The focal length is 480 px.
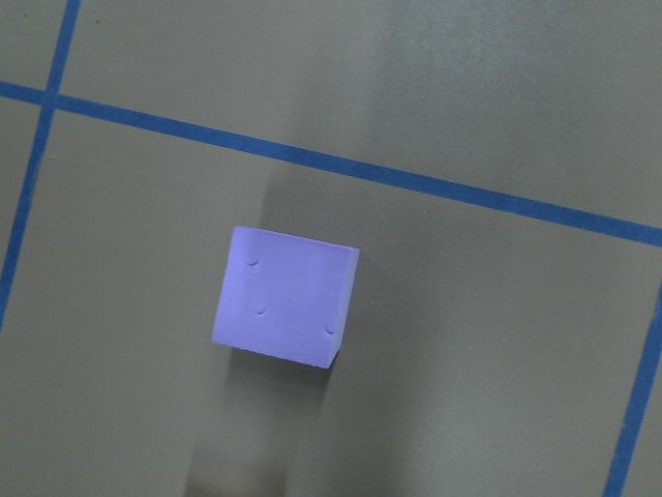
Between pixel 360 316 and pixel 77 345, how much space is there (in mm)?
190

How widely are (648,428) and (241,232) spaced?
25.6 cm

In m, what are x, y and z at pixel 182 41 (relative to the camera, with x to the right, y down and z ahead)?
(-0.096, -0.132, 0.308)

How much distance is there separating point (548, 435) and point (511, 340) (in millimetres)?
60

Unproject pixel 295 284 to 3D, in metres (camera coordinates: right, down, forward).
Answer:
(-0.018, 0.019, 0.237)

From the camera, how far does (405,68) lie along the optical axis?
0.291 metres

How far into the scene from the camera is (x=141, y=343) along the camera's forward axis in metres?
0.311

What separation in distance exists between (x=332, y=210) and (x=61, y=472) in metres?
0.252

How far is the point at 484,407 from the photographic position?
0.285m

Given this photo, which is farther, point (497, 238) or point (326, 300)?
point (497, 238)

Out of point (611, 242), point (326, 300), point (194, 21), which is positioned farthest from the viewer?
point (194, 21)

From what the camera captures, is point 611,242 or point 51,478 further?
point 51,478

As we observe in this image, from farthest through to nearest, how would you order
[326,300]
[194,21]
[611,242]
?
[194,21] → [611,242] → [326,300]

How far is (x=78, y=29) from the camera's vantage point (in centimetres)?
31.7

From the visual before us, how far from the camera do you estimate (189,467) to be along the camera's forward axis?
307mm

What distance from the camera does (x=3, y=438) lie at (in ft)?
1.059

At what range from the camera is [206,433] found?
0.305 meters

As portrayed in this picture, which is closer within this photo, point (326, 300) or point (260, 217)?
point (326, 300)

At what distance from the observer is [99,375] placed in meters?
0.314

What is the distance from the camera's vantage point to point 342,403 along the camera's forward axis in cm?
29.5

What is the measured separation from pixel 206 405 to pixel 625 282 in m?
0.264

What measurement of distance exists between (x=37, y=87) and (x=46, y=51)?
0.025 m

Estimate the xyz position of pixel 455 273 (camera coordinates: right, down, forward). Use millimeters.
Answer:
(75, 16, 287)
